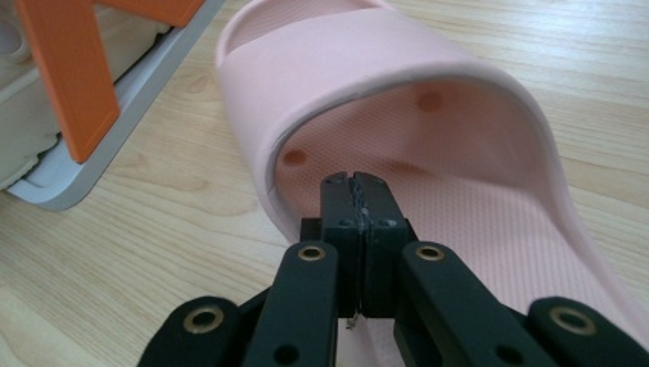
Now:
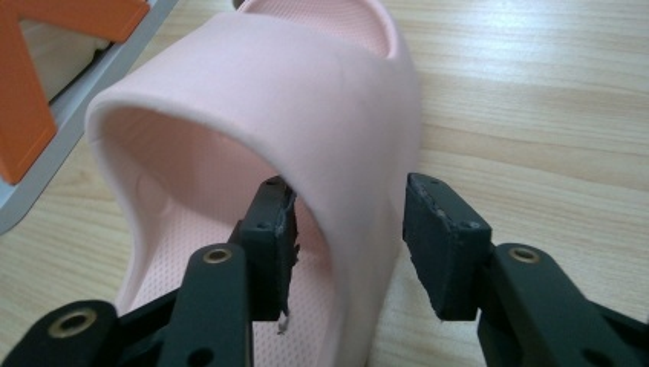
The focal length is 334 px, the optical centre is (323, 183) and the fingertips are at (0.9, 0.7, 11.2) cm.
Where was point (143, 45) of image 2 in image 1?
[201, 30]
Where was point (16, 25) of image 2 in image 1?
[90, 7]
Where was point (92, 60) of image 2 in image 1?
[153, 44]
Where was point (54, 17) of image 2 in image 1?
[123, 2]
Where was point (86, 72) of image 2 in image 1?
[147, 56]
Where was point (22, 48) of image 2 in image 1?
[94, 30]
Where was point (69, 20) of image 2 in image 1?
[136, 5]
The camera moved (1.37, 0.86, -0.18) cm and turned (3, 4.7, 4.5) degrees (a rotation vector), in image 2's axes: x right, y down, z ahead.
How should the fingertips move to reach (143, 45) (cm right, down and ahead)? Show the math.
Match in image 1: (201, 30)
Lens distortion: small
Without the rotation = (201, 30) rotated by (-3, -4.7, -4.5) degrees = (161, 57)
Disparity in x = 161 − 143 = 18 px
Pixels from centre = 161 − 323 = -162 px
Depth = (focal length × move right − pixels from centre × move ahead) / disparity = (334 × 1.37 − (-162) × (-0.18)) / 18 = (457.58 − 29.16) / 18 = 428.42 / 18 = 23.8 cm
Right of the camera ≈ -13.0 cm
Down from the camera ≈ -10.0 cm
From the fingertips = (right, down, depth) − fingertips = (-13.0, -10.0, 23.8) − (0.9, 0.7, 11.2) = (-13.9, -10.7, 12.6) cm
Between the fingers? no
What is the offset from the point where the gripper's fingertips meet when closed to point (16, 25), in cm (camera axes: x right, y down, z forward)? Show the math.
Match in image 1: (90, 7)
Lens distortion: small
Without the rotation = (90, 7) rotated by (-3, -4.7, -4.5) degrees = (40, 39)
Disparity in x = 40 − 16 = 24 px
Pixels from centre = 40 − 323 = -283 px
Depth = (focal length × move right − pixels from centre × move ahead) / disparity = (334 × 1.37 − (-283) × (-0.18)) / 24 = (457.58 − 50.94) / 24 = 406.64 / 24 = 16.9 cm
Right of the camera ≈ -15.7 cm
Down from the camera ≈ -8.1 cm
From the fingertips = (right, down, depth) − fingertips = (-15.7, -8.1, 16.9) − (0.9, 0.7, 11.2) = (-16.6, -8.8, 5.7) cm
Between the fingers? no
